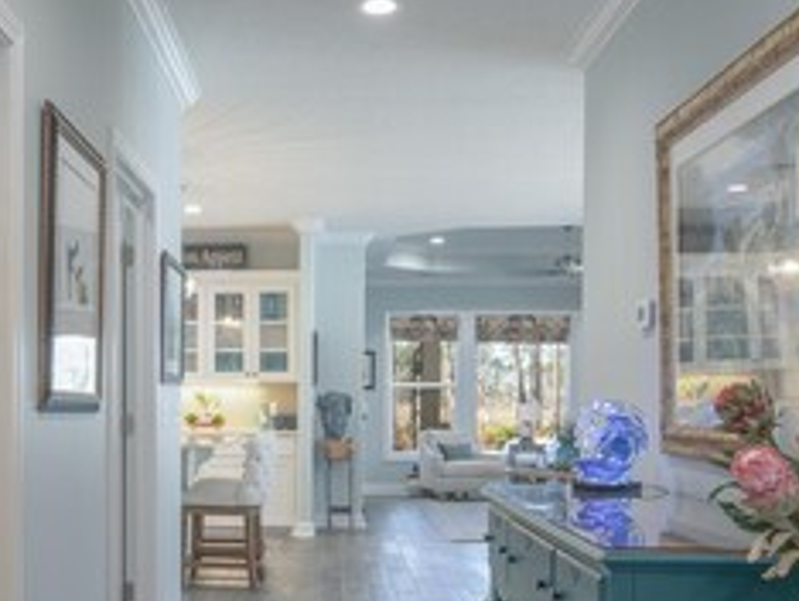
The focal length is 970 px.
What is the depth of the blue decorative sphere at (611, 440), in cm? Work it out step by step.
Edge pixels: (611, 401), (611, 490)
Real size ~ 27.9 cm
Size in the image = 490 - 401 = 89 px
Distance = focal length * real size / size in the image = 970 * 27.9 / 89 = 304.1 cm
